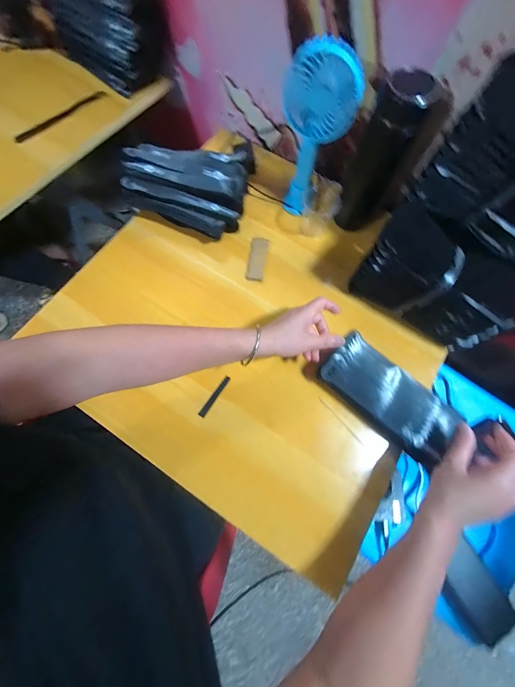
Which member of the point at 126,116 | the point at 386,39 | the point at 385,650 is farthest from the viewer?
the point at 126,116

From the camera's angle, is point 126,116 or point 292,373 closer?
point 292,373

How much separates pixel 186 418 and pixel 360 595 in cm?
29.3

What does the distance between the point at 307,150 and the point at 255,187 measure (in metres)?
0.12

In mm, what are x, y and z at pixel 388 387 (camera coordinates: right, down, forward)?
(184, 63, 372)

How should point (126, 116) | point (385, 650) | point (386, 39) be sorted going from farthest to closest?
point (126, 116) → point (386, 39) → point (385, 650)

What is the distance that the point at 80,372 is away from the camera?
27.2 cm

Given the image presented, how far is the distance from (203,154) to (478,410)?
27.32 inches

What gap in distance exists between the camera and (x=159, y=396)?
0.39 meters

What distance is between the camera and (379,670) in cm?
24.3

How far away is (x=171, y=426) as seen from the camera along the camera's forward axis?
387mm

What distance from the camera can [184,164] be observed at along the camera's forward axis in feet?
1.48

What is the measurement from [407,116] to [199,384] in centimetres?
46.1

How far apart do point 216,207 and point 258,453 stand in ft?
1.32

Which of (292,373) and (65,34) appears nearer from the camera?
(292,373)

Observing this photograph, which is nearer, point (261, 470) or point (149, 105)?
point (261, 470)

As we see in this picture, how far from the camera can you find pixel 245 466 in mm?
375

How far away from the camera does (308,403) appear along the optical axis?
0.40 meters

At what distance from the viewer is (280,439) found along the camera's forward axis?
387 mm

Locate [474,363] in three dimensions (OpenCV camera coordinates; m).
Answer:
(0.712, 0.066, 0.864)

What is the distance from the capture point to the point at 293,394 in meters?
0.40

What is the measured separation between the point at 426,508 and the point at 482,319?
0.873 ft

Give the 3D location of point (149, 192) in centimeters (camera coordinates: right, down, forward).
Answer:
(-18.7, -25.8, 45.1)
